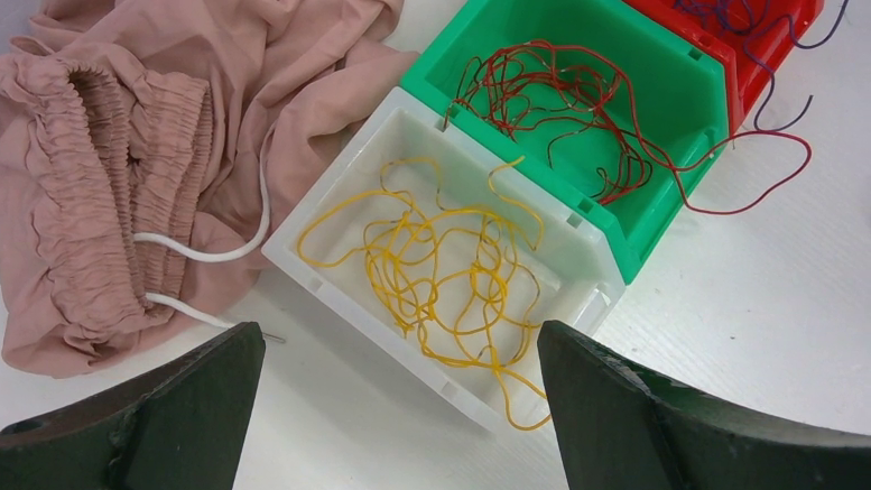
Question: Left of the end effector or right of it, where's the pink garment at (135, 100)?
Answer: left

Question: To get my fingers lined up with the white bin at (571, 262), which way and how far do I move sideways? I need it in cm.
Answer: right: 10.6 centimeters

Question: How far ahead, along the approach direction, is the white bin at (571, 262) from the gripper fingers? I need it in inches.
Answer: 4.5 inches

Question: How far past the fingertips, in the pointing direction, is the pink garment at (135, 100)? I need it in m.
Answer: 0.184 meters

